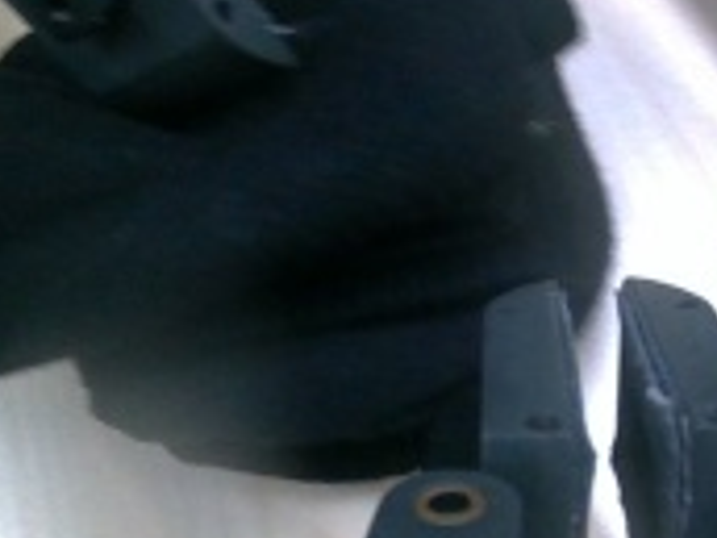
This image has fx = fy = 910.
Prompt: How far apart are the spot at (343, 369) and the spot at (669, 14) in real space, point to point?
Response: Around 97 mm

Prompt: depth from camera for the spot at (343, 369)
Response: Around 128 mm

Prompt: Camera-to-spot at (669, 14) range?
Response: Around 169 mm

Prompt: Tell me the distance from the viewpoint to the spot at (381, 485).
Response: Around 137 mm

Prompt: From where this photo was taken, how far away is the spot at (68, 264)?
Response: Around 119 mm

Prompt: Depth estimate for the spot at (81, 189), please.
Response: Around 119 mm

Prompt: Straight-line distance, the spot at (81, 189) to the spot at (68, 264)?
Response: Around 9 mm

